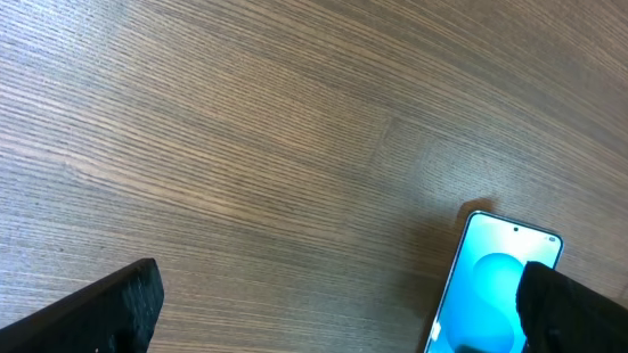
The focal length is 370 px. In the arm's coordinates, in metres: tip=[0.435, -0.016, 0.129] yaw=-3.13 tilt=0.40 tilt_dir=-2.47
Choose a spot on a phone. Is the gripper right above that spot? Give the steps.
Phone: at (475, 326)
Spot straight below the gripper: (270, 156)
Gap right in the image ≈ 0.154 m
Gap up in the image ≈ -0.147 m
Image right, in the arm's axes = (cos(yaw), sin(yaw)) = (cos(-3.13), sin(-3.13)) = (-1.000, -0.012)
Image up, in the arm's axes = (-sin(yaw), cos(yaw)) = (0.012, -1.000)
Move = gap right · image right + gap up · image up = 0.154 · (-1.000, -0.012) + (-0.147) · (0.012, -1.000) = (-0.156, 0.145) m
Target = tip + move = (0.435, -0.016) + (-0.156, 0.145) = (0.279, 0.129) m
Length of the move = √((-0.156)² + 0.145²) = 0.213 m
Lined up (within 0.02 m)? 0.213 ≥ 0.02, so no
